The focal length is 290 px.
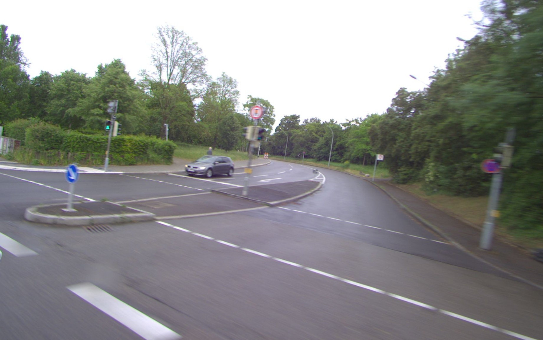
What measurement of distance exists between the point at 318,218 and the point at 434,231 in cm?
433

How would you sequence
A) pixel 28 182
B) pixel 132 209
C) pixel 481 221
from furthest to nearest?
1. pixel 481 221
2. pixel 28 182
3. pixel 132 209

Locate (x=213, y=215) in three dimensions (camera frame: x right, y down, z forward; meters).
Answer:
(-1.78, 1.34, 8.92)

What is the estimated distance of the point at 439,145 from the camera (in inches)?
803

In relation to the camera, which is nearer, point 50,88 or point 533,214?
point 533,214

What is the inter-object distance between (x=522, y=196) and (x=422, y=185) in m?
14.6

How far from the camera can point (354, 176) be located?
39.8 metres

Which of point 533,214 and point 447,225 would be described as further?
point 447,225

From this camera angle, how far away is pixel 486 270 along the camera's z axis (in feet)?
22.1

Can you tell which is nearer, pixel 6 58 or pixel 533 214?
pixel 533 214

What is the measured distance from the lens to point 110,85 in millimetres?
22939

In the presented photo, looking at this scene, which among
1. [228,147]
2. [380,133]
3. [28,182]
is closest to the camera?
[28,182]

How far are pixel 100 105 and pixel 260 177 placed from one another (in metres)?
12.9

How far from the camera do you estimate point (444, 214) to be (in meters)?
15.0

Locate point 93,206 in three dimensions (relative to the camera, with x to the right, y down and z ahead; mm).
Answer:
(-4585, 916, 7534)

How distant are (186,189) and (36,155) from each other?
1224 centimetres

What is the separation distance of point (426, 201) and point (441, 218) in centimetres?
647

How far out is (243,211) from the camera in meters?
10.1

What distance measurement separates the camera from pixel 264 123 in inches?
1951

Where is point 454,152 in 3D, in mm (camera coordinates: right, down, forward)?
(13815, -1261, 21838)

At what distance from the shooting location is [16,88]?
2624 centimetres

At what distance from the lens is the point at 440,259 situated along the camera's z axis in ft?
23.3

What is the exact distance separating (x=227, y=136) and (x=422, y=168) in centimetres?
2315
